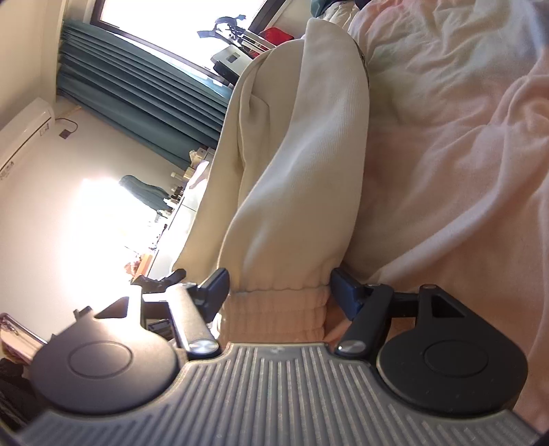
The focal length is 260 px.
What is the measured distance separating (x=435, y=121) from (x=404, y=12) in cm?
23.9

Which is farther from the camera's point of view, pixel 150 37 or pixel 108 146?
pixel 108 146

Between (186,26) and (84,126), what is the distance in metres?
1.274

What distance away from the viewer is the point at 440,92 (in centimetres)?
18.0

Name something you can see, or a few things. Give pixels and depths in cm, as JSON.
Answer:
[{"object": "gathered elastic cuff", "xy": [275, 309], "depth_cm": 13.4}]

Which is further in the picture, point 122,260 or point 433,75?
point 122,260

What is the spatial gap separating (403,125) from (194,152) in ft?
5.837

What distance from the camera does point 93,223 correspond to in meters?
1.473

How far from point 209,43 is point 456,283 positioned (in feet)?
6.414

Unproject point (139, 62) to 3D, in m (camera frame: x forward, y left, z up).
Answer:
(1.420, 1.016, 1.081)

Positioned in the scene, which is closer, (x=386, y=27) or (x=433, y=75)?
(x=433, y=75)

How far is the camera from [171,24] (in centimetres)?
136.9

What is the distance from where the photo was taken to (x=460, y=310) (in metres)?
0.063

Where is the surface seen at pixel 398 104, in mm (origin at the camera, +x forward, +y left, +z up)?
(232, -125, 113)

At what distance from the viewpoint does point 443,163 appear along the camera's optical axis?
143 millimetres

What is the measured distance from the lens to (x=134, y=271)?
1.283 metres

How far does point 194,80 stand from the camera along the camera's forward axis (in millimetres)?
1483

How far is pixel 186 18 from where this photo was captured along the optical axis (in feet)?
4.397
